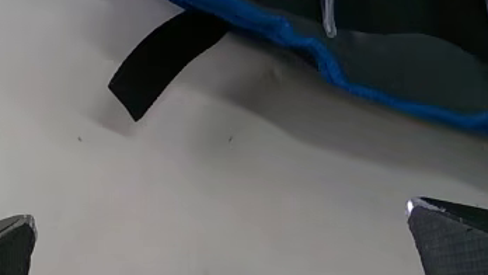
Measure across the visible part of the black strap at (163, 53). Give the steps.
Actual size ~ 1.6 cm
Endpoints: (146, 36), (180, 70)
Size in the image = sqrt((180 - 146)**2 + (70 - 36)**2) = 48 px
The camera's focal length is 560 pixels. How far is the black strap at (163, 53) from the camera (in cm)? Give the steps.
Distance from the camera = focal length * actual size / size in the image = 560 * 1.6 / 48 = 18.7 cm
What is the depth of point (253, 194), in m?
0.154
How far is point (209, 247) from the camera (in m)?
0.143
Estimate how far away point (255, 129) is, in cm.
16.7
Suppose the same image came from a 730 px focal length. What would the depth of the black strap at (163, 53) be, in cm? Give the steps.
Distance from the camera = focal length * actual size / size in the image = 730 * 1.6 / 48 = 24.3 cm
